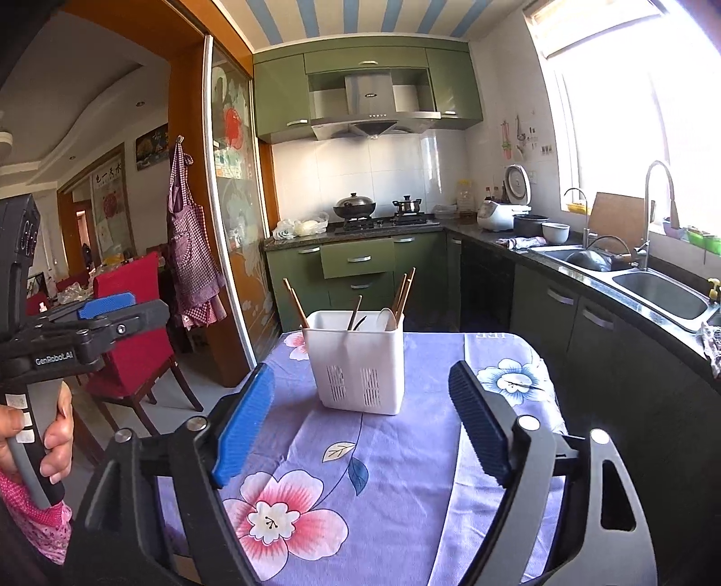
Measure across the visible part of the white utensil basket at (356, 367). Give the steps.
Real size: about 13.8 cm
Edge pixels: (310, 362), (403, 362)
Size in pixels = 403 - 310 = 93 px
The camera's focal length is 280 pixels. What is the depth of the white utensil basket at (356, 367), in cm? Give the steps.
Depth = focal length * real size / size in pixels = 280 * 13.8 / 93 = 41.5 cm
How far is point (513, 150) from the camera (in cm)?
152.6
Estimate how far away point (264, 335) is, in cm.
173.3
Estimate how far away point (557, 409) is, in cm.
34.8
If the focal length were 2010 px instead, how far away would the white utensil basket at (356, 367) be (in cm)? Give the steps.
Depth = focal length * real size / size in pixels = 2010 * 13.8 / 93 = 298.3 cm
